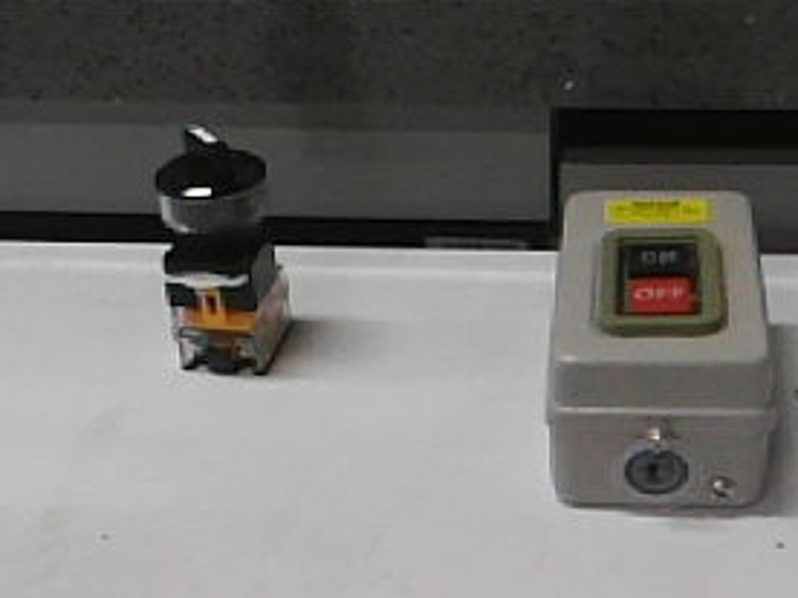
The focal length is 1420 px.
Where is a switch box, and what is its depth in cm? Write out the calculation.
Location: (660, 351)
Endpoints: (550, 349), (770, 349)
Span in the image = 770 - 550 = 220 px
Actual span ≈ 5.5 cm
Distance from the camera = focal length · actual span / span in the image = 1420 · 5.5 / 220 = 35.5 cm
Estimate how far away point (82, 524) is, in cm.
39.9
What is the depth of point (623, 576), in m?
0.367
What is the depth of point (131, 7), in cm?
48.2
